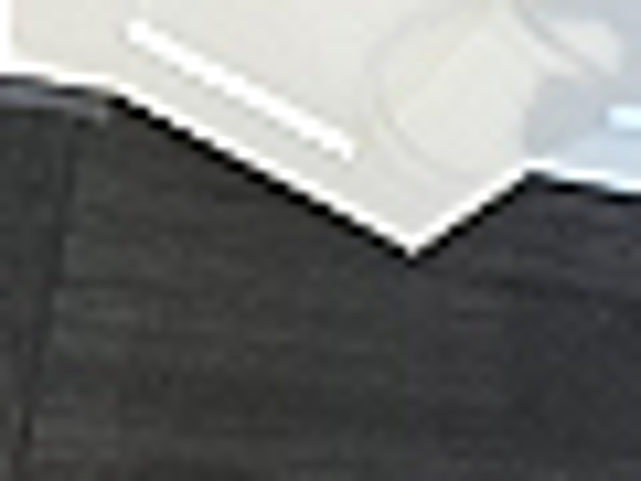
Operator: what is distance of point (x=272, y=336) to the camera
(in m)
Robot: 0.853 metres.
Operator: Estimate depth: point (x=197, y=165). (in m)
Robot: 0.878 metres.
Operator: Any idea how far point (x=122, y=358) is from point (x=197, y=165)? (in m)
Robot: 0.189 metres.
